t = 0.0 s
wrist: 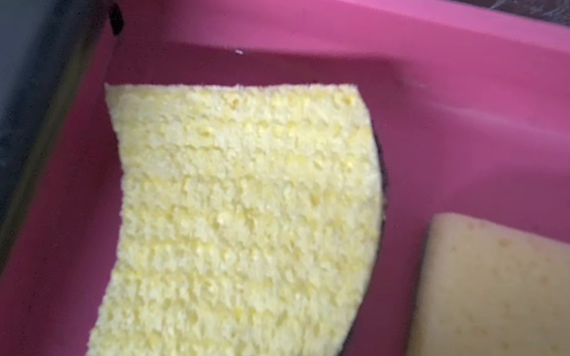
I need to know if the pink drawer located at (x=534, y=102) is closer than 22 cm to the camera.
yes

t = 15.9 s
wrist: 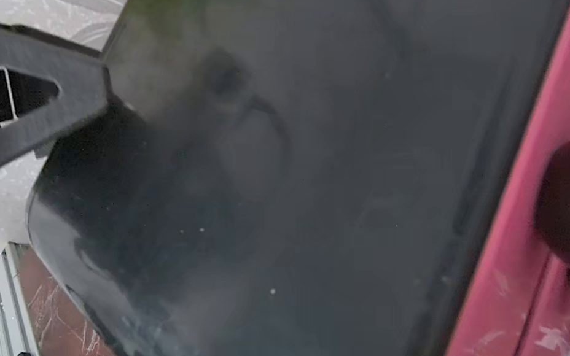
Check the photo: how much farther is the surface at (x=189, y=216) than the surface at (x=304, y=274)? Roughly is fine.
3 cm

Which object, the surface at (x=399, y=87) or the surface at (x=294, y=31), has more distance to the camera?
the surface at (x=294, y=31)

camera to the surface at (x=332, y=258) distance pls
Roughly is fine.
9 cm

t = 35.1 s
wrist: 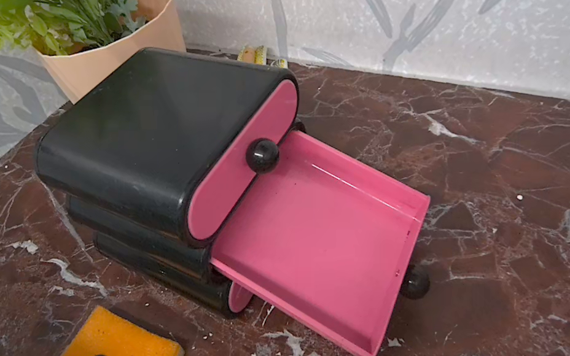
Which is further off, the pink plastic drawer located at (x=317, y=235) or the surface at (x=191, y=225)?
the pink plastic drawer located at (x=317, y=235)

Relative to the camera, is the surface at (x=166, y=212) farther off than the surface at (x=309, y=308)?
no

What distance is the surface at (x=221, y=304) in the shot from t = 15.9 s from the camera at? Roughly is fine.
11 cm

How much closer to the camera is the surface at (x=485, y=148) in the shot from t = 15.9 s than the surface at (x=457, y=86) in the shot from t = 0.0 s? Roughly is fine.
3 cm

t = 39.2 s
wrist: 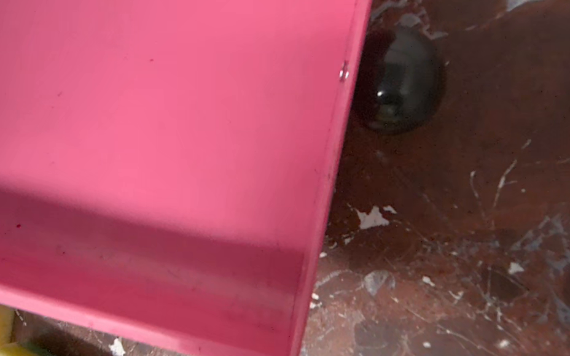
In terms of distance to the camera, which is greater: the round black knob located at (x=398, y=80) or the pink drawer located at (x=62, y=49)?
the pink drawer

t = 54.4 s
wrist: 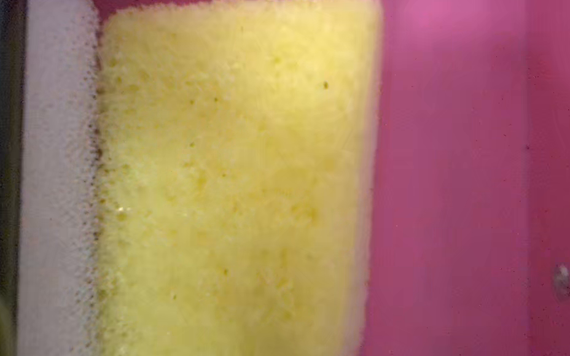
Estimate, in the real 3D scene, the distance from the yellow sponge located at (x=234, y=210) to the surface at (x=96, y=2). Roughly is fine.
7 cm

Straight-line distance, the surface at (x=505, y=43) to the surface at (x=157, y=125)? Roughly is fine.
9 cm

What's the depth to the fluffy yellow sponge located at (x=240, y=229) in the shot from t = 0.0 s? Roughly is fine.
10 cm

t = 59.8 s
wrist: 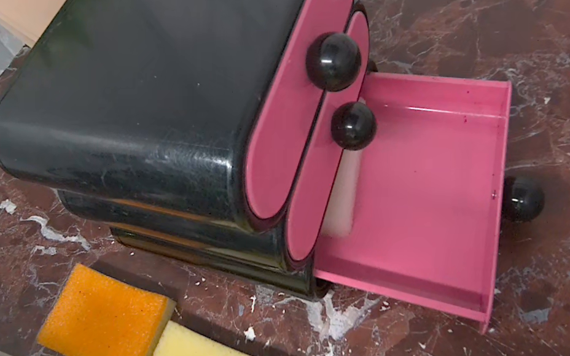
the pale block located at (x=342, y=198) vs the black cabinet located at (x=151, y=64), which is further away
the pale block

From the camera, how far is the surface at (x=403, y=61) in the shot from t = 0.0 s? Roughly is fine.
11 cm

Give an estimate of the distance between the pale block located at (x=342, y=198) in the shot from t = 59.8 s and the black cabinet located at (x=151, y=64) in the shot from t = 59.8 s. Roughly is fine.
16 cm

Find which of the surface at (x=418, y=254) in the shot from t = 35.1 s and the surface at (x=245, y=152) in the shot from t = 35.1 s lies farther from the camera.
the surface at (x=418, y=254) in the shot from t = 35.1 s

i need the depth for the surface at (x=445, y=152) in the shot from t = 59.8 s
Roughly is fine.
34 cm

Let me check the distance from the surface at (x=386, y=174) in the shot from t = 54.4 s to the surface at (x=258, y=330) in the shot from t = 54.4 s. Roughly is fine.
5 cm

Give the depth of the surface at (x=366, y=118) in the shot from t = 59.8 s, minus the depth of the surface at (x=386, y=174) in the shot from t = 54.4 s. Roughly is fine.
16 cm

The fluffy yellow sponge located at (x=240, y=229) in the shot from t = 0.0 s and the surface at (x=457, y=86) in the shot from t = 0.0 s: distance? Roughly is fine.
7 cm

